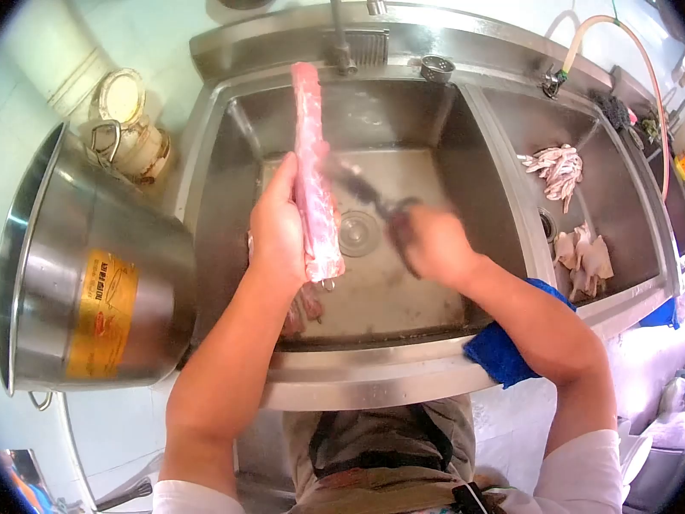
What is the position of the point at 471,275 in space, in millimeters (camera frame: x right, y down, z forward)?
(152, 22, 283)

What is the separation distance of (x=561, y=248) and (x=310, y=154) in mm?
732

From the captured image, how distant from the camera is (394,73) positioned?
45.2 centimetres

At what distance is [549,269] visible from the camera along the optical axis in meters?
0.32

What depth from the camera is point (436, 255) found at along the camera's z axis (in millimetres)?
292

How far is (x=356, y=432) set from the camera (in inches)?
16.39

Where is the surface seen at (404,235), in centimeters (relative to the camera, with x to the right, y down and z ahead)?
(7.0, -2.5, 29.5)

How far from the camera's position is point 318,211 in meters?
0.23

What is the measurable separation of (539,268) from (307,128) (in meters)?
0.37

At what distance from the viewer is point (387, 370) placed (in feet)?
1.44

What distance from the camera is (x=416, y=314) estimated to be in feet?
1.78

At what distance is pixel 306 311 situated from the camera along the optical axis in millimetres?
557

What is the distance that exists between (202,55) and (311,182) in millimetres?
534

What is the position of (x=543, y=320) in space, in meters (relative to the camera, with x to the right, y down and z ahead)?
(0.227, 0.073, 0.228)

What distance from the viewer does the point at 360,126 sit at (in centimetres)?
59.3
